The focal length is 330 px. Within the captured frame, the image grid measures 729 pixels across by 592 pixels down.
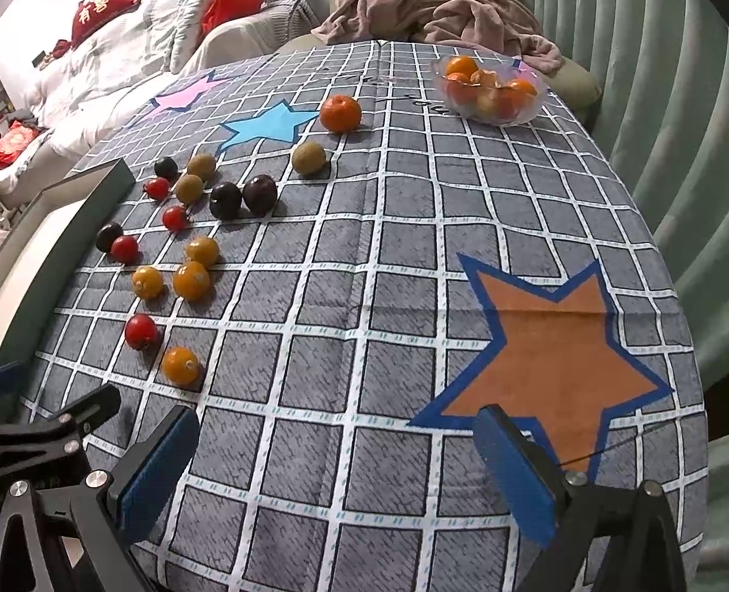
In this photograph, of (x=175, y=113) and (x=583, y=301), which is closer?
(x=583, y=301)

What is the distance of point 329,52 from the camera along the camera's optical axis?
1.614ft

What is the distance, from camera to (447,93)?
0.917 ft

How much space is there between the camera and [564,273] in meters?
0.177

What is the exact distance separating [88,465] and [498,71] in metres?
0.466

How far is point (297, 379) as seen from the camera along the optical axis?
152 mm

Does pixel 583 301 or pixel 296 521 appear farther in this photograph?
pixel 583 301

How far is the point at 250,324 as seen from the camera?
169mm

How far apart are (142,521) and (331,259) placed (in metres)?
0.163

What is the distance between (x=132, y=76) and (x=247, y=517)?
2102 mm

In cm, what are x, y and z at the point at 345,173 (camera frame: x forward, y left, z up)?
(24.1, 1.3, 9.5)

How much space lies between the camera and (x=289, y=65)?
462 mm

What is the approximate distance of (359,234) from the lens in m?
0.202

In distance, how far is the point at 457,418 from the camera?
13.6cm

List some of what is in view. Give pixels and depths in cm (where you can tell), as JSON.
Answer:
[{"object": "clear bowl", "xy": [494, 88]}, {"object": "orange star", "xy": [555, 355], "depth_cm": 14.9}]

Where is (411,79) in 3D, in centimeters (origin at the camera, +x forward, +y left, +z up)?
(37.0, -6.9, 29.3)

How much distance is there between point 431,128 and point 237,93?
12.43 inches

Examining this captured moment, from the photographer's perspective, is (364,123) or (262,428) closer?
(262,428)
